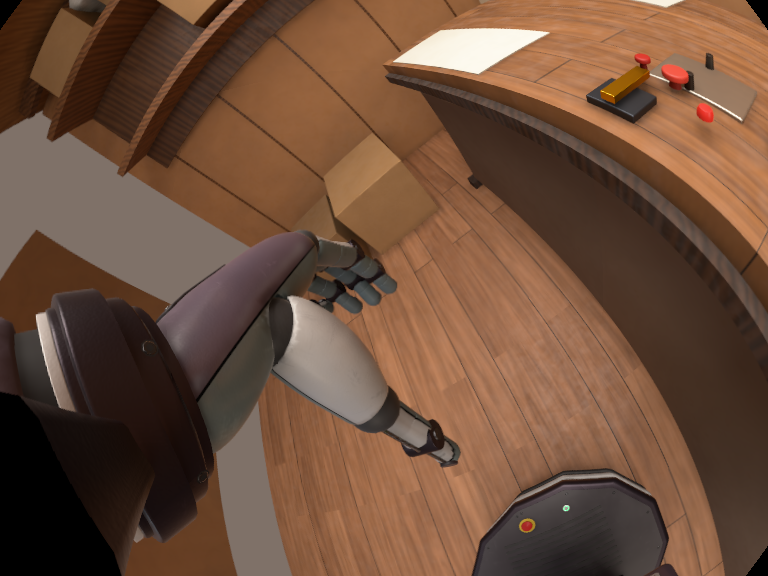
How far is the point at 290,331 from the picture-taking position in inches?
3.16

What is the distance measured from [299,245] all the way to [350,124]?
1.960m

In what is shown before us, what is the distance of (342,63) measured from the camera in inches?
53.76

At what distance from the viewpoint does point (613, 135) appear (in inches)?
9.40

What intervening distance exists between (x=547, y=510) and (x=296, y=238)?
2.900ft

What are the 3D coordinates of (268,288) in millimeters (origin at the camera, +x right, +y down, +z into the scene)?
(-36, 0, 82)

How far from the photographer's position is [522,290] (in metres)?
1.085

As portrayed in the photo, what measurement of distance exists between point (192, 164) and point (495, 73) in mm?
1952

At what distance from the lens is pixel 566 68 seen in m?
0.323

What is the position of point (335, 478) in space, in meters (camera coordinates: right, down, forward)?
(-0.257, 1.009, 1.223)

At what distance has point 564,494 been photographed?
1.619 feet

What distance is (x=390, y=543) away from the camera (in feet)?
2.933

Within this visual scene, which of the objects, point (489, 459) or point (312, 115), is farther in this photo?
point (312, 115)

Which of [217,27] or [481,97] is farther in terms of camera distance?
[217,27]

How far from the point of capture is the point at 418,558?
793 millimetres

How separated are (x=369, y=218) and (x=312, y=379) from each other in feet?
4.790

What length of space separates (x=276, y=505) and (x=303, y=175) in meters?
2.335

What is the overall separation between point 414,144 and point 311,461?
90.08 inches

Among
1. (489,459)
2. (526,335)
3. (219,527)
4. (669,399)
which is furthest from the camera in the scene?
(219,527)

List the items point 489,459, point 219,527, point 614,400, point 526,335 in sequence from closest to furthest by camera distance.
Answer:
1. point 614,400
2. point 489,459
3. point 526,335
4. point 219,527

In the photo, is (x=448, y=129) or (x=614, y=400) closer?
(x=614, y=400)

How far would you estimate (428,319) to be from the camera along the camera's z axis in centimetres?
131.9

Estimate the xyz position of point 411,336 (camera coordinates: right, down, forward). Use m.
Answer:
(0.134, 0.236, 1.338)
